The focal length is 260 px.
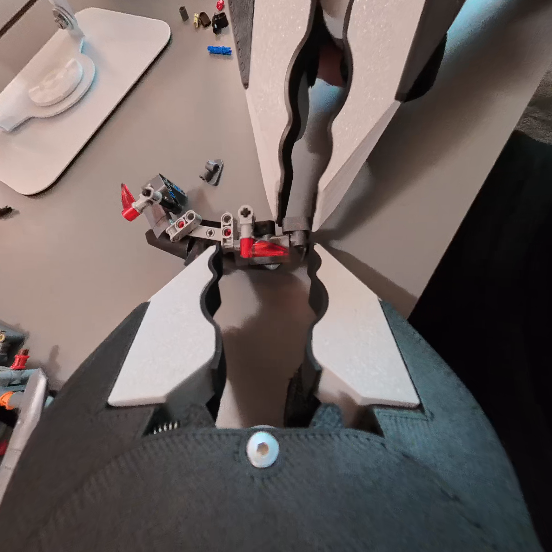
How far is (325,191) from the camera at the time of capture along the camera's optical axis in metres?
0.12

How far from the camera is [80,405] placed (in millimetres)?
59

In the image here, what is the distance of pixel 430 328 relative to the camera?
0.20 meters

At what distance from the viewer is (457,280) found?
0.692 feet

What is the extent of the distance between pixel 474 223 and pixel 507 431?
0.16m

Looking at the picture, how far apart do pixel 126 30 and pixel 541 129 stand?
133.7 centimetres

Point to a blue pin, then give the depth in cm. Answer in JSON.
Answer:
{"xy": [219, 50], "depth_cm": 22.8}

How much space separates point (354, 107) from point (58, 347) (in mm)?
233

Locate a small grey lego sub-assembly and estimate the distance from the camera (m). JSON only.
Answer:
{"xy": [210, 231], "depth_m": 0.156}

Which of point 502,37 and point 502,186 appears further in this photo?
point 502,186

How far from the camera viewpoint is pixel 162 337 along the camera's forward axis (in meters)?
0.08

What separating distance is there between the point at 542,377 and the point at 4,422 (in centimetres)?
33.4

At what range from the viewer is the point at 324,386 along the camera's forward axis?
0.07 m

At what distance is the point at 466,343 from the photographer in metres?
0.20

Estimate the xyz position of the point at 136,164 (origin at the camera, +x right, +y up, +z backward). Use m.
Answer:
(-0.121, 0.096, -0.212)

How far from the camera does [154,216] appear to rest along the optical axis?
0.530 feet

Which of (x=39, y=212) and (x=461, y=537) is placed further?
(x=39, y=212)

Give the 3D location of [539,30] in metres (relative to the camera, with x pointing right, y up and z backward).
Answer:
(0.179, 0.168, -0.181)

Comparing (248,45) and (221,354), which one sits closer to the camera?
(221,354)
